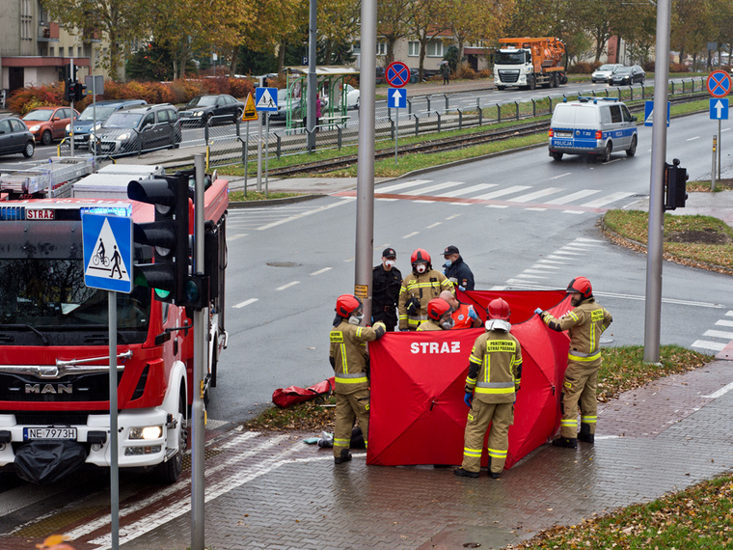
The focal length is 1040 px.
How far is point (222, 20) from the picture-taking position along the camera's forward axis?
6105cm

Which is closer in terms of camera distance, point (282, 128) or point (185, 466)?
point (185, 466)

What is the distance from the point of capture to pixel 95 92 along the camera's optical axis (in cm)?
3330

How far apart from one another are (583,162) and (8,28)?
36.4 meters

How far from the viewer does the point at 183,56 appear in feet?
209

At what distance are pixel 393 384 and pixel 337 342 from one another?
2.23 ft

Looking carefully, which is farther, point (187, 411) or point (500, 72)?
point (500, 72)

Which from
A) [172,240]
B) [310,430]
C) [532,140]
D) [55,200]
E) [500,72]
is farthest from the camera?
[500,72]

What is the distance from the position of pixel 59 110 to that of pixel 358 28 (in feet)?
109

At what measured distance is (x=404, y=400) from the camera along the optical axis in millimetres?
9988

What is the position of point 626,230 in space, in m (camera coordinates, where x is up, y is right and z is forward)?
(1.09, 6.32, 25.24)

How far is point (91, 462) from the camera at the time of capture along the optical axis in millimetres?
8977

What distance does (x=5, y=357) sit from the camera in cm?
889

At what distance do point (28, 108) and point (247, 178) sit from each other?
79.1 feet

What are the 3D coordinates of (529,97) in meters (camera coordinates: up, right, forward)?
(10.75, 9.87, 63.13)

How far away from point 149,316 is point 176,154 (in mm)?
30179

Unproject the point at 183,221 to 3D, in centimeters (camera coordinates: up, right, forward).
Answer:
(38, -131, 749)

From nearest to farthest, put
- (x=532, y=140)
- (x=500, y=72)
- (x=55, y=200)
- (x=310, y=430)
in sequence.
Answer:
1. (x=55, y=200)
2. (x=310, y=430)
3. (x=532, y=140)
4. (x=500, y=72)

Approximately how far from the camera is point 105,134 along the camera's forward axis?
125 feet

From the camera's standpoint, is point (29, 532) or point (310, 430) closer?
point (29, 532)

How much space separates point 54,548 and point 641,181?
29127 millimetres

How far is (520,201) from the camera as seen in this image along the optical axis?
30228 millimetres

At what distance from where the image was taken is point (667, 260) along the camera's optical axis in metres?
22.9
